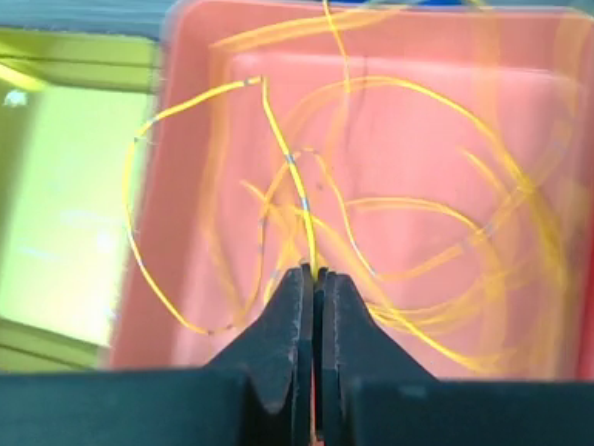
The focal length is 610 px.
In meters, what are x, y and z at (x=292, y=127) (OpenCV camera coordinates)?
(-0.002, -0.049, 0.310)

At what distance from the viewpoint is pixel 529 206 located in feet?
0.871

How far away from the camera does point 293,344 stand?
0.313ft

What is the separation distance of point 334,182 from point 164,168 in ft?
0.267

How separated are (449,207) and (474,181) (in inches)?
0.65

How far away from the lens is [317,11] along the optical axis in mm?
255

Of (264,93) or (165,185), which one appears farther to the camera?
(264,93)

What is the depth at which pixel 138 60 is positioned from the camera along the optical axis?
312mm

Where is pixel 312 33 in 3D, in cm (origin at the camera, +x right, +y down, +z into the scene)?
(0.8, -8.9, 28.3)

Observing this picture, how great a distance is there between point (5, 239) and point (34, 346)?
0.225ft

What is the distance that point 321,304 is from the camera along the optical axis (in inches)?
4.64

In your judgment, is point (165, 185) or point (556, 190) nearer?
point (556, 190)

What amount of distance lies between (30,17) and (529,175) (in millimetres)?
313

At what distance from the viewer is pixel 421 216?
0.283 metres

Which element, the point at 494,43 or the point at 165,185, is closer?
the point at 494,43

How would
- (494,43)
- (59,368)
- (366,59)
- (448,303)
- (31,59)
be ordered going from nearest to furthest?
1. (494,43)
2. (448,303)
3. (366,59)
4. (59,368)
5. (31,59)

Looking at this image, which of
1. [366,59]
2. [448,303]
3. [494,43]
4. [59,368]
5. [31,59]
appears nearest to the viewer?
[494,43]

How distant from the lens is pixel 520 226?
0.266 metres

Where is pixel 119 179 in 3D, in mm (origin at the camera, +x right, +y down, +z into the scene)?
(-98, -24, 342)

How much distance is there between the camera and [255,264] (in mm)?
309

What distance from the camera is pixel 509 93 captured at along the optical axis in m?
0.274

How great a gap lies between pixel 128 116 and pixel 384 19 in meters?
0.163

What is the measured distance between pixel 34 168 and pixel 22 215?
0.092 ft
